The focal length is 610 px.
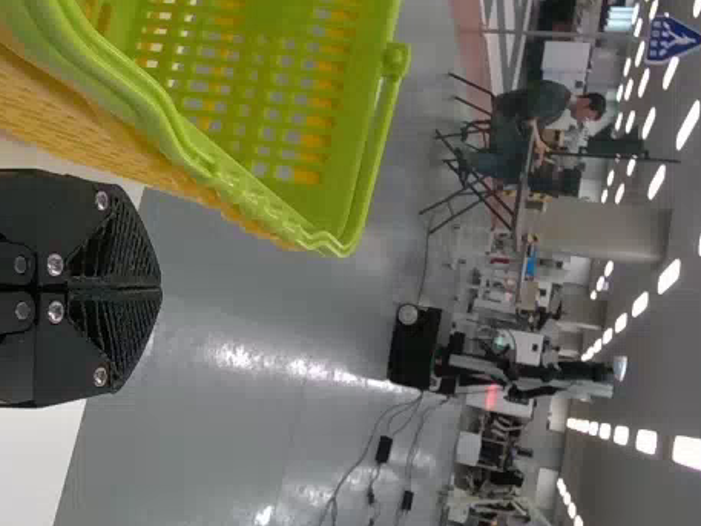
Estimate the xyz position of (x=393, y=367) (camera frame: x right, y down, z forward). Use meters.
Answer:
(0.309, 0.753, 4.324)

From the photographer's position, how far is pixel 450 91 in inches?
196.65

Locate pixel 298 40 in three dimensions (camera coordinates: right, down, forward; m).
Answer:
(-0.034, -0.144, 0.395)

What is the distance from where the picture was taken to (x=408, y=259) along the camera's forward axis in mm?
4498

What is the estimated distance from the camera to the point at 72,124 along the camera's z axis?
0.224 meters

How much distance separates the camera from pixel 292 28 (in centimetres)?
39.8

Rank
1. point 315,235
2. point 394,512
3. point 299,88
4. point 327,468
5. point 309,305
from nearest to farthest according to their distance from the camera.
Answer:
point 315,235
point 299,88
point 309,305
point 327,468
point 394,512

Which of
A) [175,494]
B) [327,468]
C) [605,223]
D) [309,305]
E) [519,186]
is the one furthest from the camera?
[605,223]

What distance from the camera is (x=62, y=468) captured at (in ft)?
1.512

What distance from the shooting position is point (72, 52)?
15.1 centimetres

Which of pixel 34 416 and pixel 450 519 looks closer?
pixel 34 416

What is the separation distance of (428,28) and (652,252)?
16.657 feet

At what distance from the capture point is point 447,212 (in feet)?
18.156

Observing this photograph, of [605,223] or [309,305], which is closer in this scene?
[309,305]

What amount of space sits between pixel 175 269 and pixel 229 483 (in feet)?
3.192

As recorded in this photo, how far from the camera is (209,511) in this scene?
2.167 m

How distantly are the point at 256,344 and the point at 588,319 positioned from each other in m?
8.208

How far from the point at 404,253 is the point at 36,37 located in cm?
424.4

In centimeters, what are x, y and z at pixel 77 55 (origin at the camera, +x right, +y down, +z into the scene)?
(-6.7, -5.1, 15.2)

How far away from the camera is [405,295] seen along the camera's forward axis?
4.544m

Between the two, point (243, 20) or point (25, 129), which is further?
point (243, 20)

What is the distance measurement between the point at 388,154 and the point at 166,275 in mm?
2176

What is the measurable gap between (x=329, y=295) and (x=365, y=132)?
8.711 ft
